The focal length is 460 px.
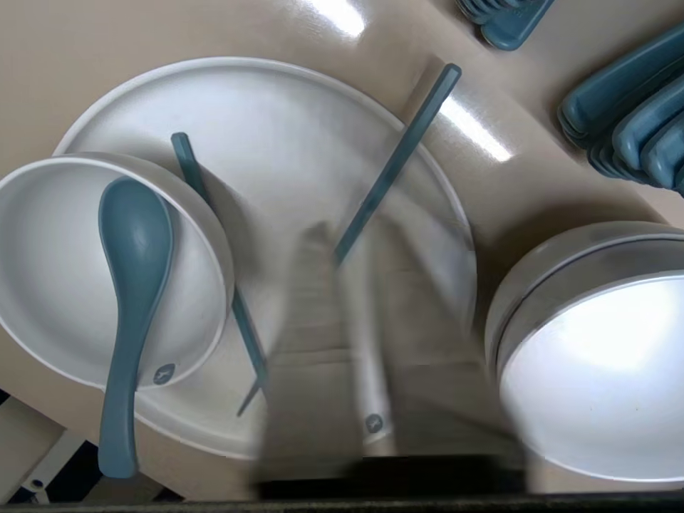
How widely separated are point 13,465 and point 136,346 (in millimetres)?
240

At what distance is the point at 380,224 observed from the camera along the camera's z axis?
24.0cm

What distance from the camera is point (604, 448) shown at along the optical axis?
220 mm

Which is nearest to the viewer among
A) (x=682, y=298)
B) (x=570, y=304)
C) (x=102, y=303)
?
(x=570, y=304)

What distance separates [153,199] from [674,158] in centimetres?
20.8

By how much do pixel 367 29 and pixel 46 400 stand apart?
322 mm

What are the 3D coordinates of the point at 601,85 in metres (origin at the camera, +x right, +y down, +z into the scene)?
(0.105, -0.070, 0.191)

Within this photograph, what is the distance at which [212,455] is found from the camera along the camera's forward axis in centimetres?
32.6

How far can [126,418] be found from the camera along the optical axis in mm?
210

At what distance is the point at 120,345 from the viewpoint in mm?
219

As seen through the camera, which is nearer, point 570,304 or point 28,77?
point 570,304

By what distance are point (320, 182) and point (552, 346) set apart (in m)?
0.138

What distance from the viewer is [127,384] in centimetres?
21.3

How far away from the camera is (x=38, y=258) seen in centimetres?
22.2

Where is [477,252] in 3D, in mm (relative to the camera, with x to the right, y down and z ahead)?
(73, -2, 253)

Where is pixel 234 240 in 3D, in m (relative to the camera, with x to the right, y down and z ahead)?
(-0.060, -0.009, 0.252)

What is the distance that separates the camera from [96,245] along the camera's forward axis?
9.35 inches

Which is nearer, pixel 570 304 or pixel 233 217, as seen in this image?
pixel 570 304

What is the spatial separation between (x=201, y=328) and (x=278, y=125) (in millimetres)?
105

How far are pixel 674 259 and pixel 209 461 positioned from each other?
306 mm

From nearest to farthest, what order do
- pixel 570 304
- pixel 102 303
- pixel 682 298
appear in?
pixel 570 304 → pixel 682 298 → pixel 102 303

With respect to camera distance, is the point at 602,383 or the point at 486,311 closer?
the point at 602,383

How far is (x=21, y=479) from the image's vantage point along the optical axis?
0.347 m
